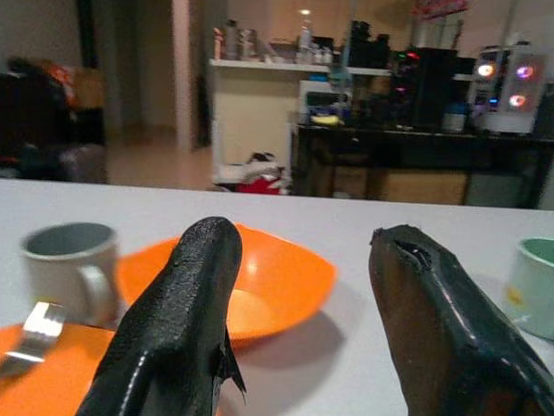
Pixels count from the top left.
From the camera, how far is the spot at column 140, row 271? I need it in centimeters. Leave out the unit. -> 35.5
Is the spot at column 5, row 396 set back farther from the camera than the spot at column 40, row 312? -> No.
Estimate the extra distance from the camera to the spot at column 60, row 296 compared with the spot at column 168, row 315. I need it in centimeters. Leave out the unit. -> 25.2
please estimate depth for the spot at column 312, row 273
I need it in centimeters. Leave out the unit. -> 37.2
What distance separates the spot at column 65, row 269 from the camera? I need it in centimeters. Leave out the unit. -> 30.7
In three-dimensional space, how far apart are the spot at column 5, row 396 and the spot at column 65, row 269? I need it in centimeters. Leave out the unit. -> 9.5
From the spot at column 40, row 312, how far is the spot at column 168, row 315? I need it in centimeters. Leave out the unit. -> 31.3
